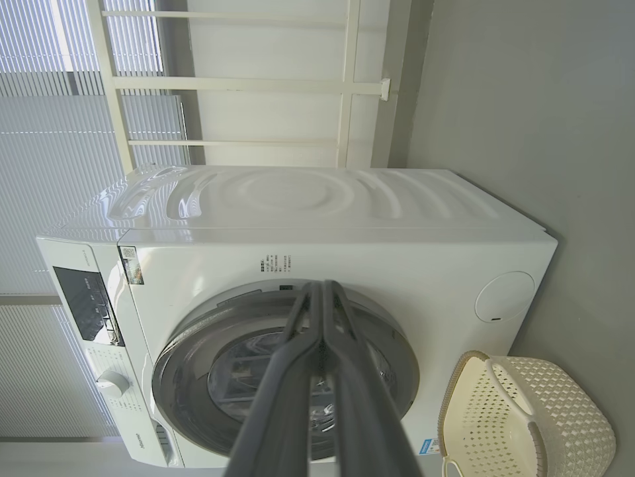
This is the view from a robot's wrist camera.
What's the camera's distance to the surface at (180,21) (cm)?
95.2
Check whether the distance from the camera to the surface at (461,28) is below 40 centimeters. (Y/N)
N
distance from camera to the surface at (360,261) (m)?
0.483
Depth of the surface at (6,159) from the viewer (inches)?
44.6
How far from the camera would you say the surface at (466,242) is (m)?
0.483
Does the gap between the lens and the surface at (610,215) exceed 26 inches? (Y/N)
N
